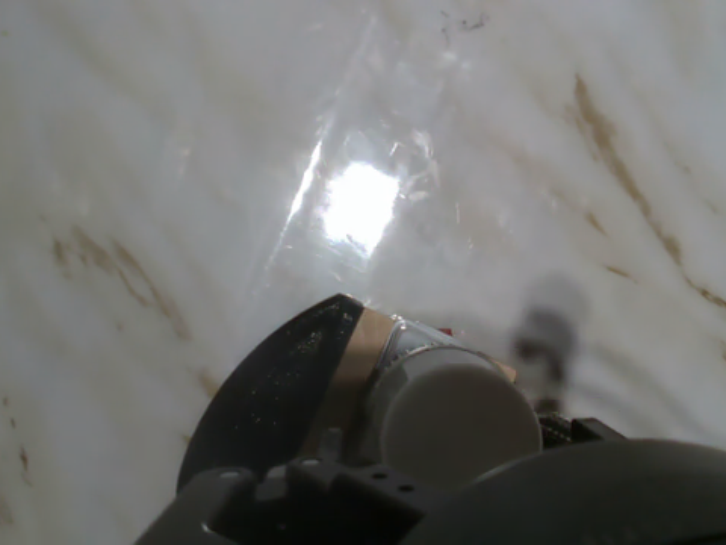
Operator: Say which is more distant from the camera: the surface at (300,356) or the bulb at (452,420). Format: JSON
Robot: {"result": "surface at (300,356)"}
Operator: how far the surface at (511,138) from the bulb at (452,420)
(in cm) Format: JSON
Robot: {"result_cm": 15.8}
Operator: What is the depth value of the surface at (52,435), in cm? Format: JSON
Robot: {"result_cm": 30.5}
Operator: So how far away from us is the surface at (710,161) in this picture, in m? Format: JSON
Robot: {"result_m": 0.322}
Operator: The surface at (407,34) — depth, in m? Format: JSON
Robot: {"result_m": 0.315}
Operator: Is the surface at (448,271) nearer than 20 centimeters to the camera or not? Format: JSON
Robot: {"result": false}
